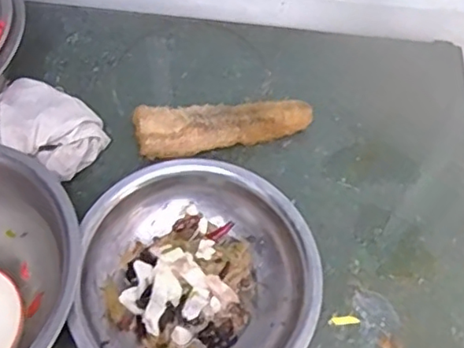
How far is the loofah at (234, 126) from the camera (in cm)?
77.7
